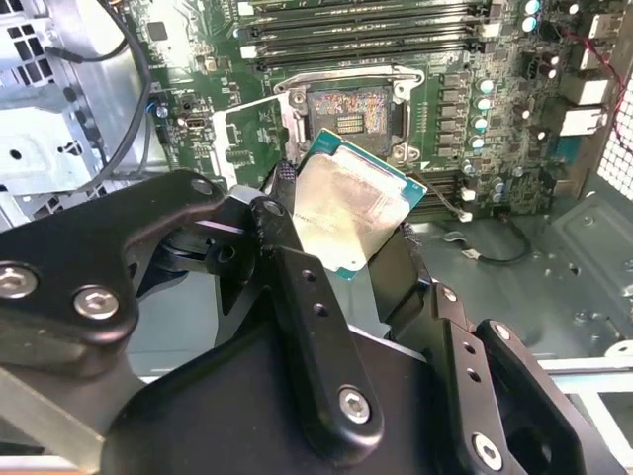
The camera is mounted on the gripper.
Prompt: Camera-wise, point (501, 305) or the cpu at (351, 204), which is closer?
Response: the cpu at (351, 204)

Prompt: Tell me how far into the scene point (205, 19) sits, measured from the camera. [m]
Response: 0.247 meters

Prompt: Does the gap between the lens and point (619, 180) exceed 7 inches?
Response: yes

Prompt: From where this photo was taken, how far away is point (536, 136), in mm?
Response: 279 millimeters

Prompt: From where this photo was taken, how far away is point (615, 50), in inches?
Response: 9.2 inches

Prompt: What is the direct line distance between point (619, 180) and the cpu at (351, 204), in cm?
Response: 20.6 centimeters

